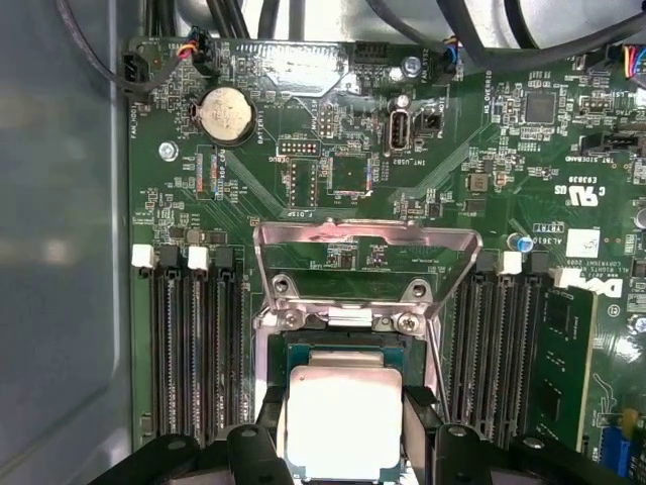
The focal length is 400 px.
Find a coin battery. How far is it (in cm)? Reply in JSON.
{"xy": [227, 111], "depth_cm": 15.4}
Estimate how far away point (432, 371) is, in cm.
16.8
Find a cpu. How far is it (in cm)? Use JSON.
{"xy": [344, 419], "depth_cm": 15.1}
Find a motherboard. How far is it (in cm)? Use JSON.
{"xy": [304, 171], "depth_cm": 16.2}
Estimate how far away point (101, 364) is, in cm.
15.2
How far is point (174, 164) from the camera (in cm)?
16.2
